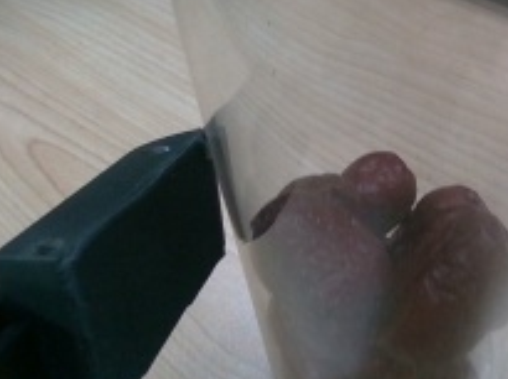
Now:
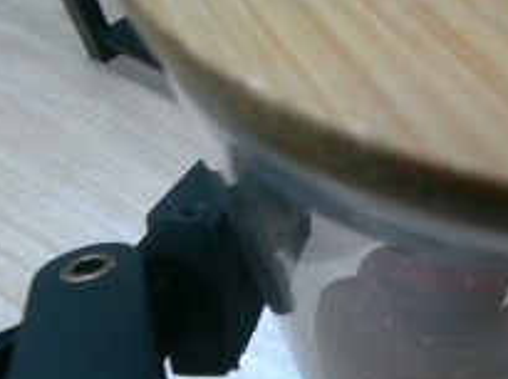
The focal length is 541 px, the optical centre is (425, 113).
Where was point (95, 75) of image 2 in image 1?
out of view
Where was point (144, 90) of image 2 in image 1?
out of view
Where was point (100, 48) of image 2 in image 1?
out of view
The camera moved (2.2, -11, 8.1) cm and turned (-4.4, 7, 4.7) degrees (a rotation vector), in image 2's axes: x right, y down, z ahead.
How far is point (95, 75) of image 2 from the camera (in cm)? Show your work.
Match in image 1: out of view, so can't triangulate
Depth ≈ 24.2 cm
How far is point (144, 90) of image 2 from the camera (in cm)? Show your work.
Match in image 1: out of view, so can't triangulate
Depth ≈ 23.8 cm
